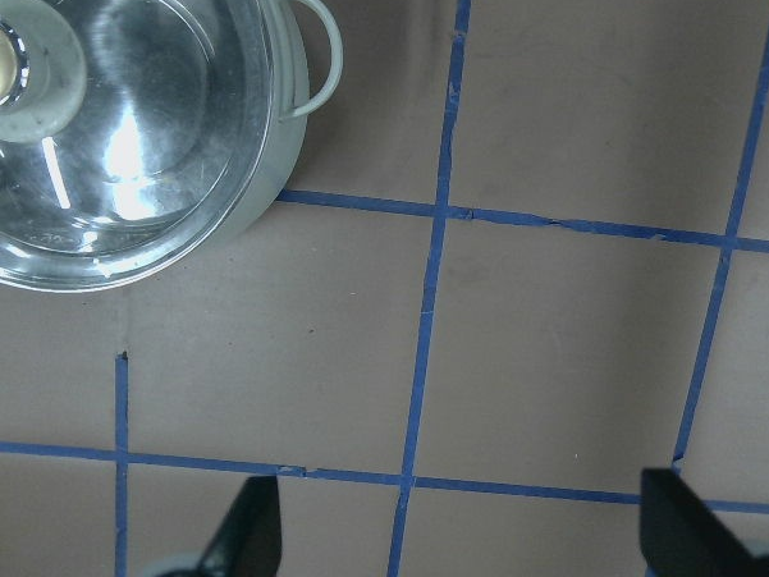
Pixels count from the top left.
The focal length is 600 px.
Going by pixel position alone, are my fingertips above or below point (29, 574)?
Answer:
above
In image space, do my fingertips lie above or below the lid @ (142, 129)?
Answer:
below
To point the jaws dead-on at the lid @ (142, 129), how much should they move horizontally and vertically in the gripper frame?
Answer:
left: 0.177 m / up: 0.120 m
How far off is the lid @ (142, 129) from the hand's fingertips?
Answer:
0.304 m
